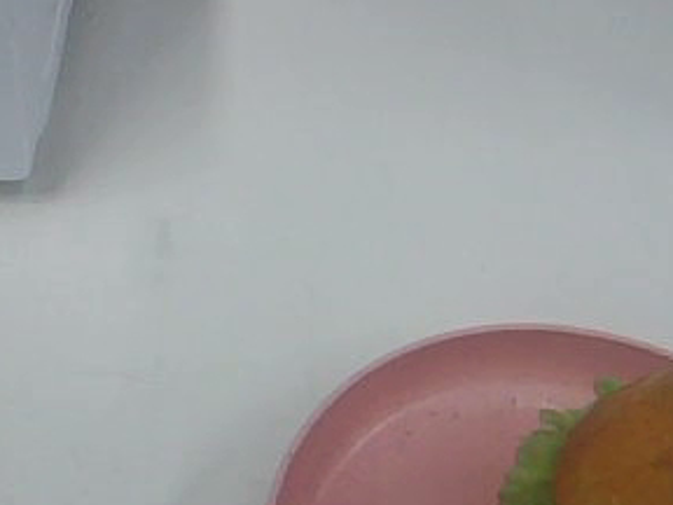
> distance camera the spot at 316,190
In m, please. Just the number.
0.536
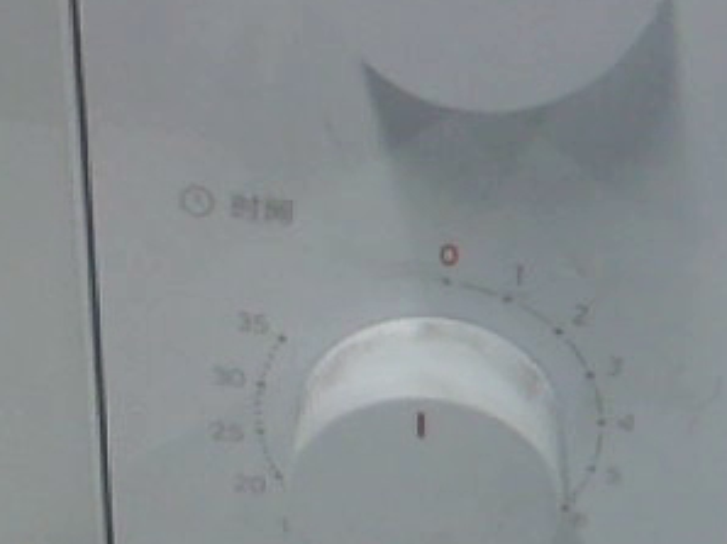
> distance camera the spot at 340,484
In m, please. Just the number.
0.154
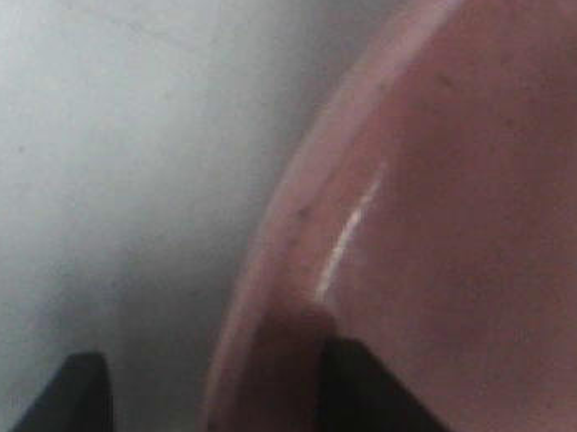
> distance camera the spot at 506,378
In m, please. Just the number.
0.118
